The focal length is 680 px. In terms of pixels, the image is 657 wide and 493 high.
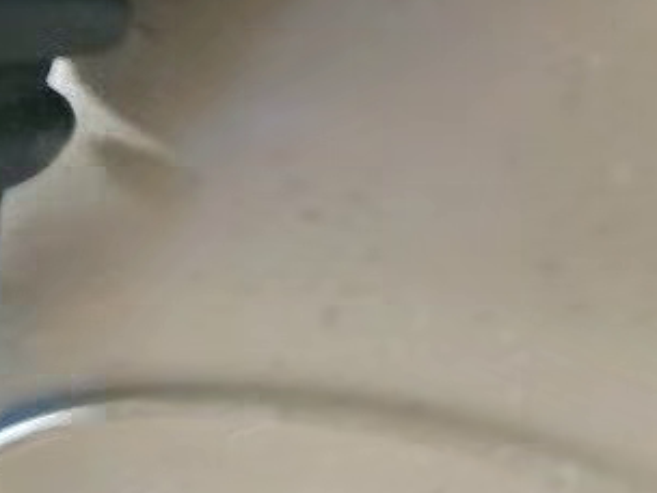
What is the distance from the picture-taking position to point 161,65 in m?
0.07

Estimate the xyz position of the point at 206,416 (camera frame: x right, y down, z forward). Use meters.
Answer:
(-0.016, 0.023, 0.090)

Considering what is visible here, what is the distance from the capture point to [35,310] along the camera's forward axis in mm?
82

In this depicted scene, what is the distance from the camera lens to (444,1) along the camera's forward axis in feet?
0.23

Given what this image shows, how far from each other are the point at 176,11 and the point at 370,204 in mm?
28

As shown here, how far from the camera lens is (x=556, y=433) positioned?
78mm

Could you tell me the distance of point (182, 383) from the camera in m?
0.08

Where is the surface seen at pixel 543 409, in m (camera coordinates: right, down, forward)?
(0.022, 0.018, 0.077)

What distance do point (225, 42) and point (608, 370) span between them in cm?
5.1

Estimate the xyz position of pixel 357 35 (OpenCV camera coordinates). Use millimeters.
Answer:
(3, -21, 72)

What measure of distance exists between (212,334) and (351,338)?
0.02m

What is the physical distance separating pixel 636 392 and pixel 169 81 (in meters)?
0.06

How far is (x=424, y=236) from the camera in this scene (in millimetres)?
73

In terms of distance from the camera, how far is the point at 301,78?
72 millimetres

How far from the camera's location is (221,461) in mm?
96

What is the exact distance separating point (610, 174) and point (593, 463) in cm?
3.2

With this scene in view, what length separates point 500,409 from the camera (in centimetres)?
7.7
